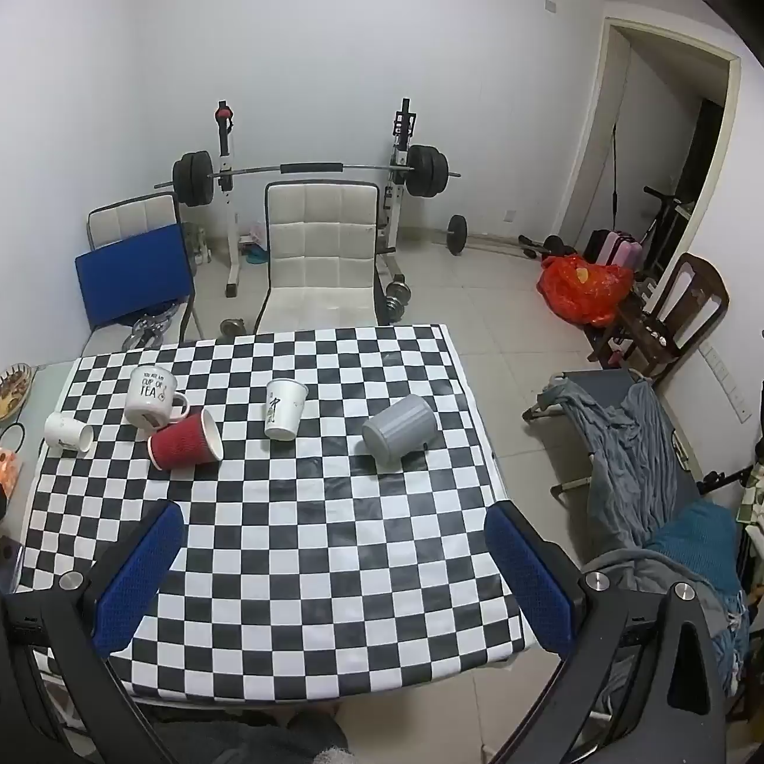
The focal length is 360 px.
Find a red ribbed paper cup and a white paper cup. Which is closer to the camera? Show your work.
Red ribbed paper cup: at (190, 441), depth ≈ 53.6 cm
White paper cup: at (285, 399), depth ≈ 60.4 cm
Compare the depths: 53.6 < 60.4
Closer: red ribbed paper cup
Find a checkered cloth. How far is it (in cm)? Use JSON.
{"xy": [321, 576], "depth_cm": 49.1}
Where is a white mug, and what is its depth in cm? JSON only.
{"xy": [151, 391], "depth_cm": 58.2}
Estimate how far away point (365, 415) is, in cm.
66.6
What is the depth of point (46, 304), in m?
0.91
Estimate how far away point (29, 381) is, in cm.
67.5
